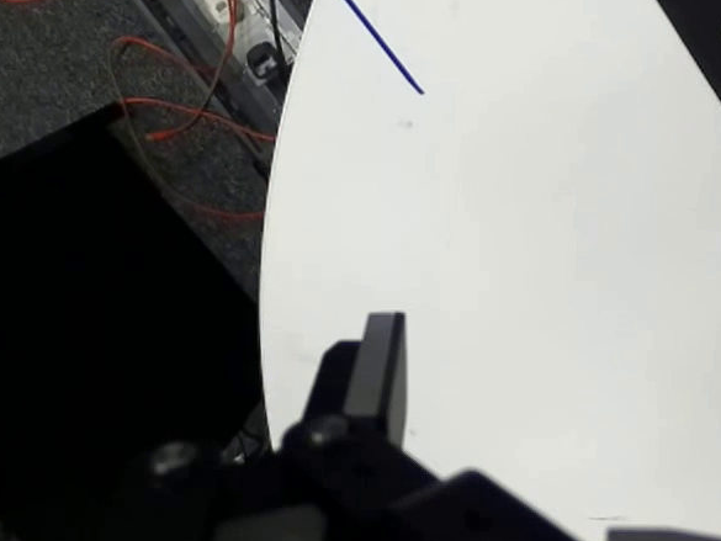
1. Where along the depth axis is the surface at (217, 100), counting from the camera?
1.319 m
2. Say the depth of the surface at (645, 275).
0.360 m
3. What depth does the camera see the surface at (387, 199) at?
0.393 m
4. the depth at the surface at (595, 85)?
0.327 m
